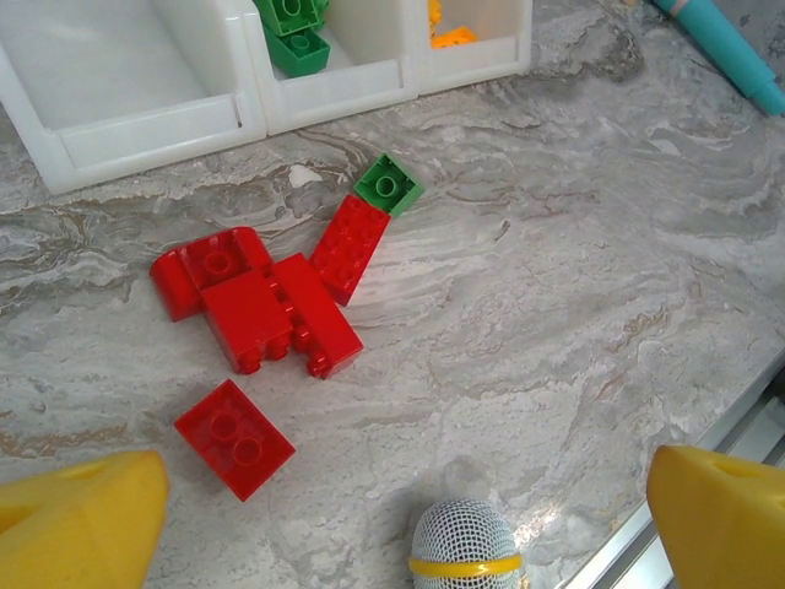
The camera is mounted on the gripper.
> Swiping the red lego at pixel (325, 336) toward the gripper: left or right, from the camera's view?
right
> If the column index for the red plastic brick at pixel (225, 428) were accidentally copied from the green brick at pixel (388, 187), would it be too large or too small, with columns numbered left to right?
too large
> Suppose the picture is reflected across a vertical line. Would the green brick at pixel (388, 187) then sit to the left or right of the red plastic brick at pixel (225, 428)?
left
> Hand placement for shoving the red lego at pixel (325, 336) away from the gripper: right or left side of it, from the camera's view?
right
